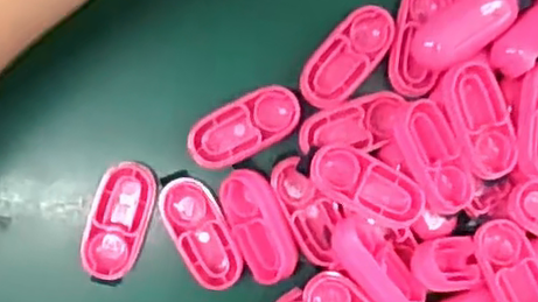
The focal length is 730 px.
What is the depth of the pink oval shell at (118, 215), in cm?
21.3
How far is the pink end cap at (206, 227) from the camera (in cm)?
21.7
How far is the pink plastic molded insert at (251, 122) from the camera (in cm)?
21.3
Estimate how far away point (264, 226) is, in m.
0.211
